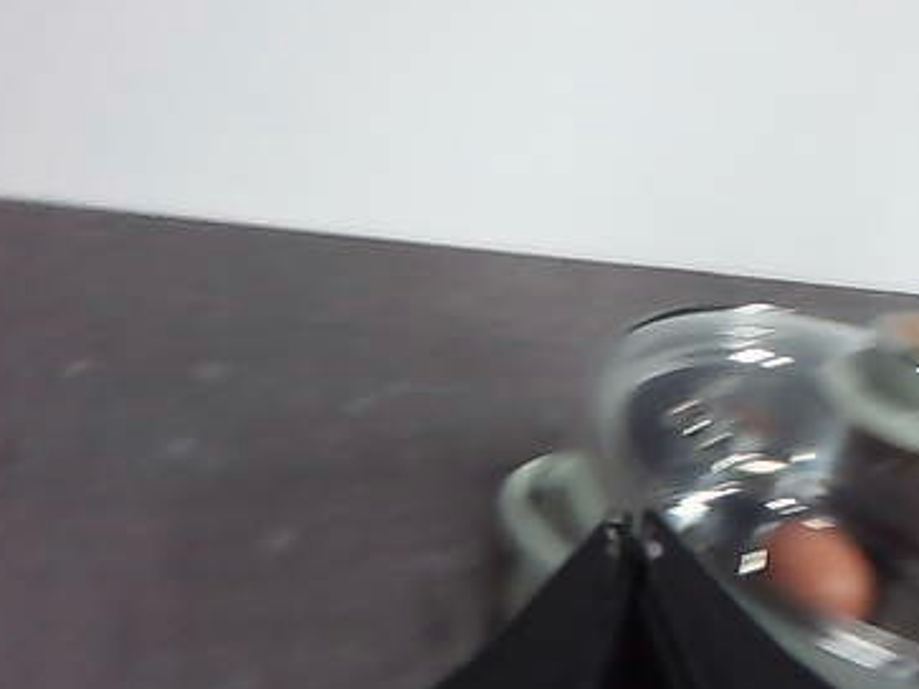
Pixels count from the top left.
Q: Shift the hand to face the brown egg at 818,563: how much over and up or down?
A) 3 inches left, then 8 inches up B) 3 inches right, then 8 inches up C) 3 inches left, then 8 inches down D) 3 inches right, then 8 inches down
A: D
Q: What's the sideways correction so the jaws line up with the lid?
A) 3 inches left B) 3 inches right
A: B
Q: Along the approach direction, how far is the lid past the fingertips?
A) 12 inches B) 7 inches C) 20 inches D) 36 inches
A: A
Q: Give me the depth of the brown egg at 818,563.
A) 19 inches B) 40 inches
A: A
